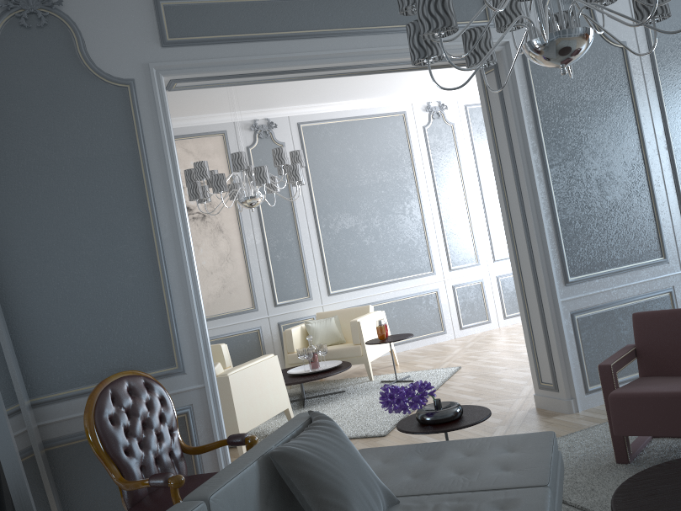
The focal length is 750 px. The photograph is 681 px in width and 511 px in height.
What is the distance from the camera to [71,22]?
3.49 meters

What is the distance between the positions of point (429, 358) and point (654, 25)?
505 cm

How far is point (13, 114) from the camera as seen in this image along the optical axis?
11.1ft

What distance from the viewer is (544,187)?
4443mm

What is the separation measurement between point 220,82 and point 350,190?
159 inches

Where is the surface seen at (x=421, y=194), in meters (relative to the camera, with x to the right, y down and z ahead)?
(0.90, -0.68, 8.26)

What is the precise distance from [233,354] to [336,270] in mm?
1374

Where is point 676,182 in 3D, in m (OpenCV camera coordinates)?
(2.18, -0.48, 4.83)

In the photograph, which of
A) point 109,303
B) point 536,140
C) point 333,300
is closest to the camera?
point 109,303

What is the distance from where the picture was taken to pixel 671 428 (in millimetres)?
3125

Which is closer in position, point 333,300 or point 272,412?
point 272,412

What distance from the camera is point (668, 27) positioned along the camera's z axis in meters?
4.90

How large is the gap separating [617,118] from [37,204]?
345 centimetres

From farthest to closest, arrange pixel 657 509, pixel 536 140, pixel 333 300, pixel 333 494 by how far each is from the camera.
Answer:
pixel 333 300
pixel 536 140
pixel 657 509
pixel 333 494

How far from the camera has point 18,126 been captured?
339 centimetres

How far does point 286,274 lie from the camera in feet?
25.0

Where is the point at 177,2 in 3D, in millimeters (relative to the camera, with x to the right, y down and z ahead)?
(-816, -1266, 3688)

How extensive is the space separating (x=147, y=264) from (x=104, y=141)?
2.04 ft

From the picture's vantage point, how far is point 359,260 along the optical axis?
7935 millimetres

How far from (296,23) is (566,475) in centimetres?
260

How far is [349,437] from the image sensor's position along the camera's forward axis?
4.78 meters

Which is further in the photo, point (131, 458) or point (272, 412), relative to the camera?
point (272, 412)
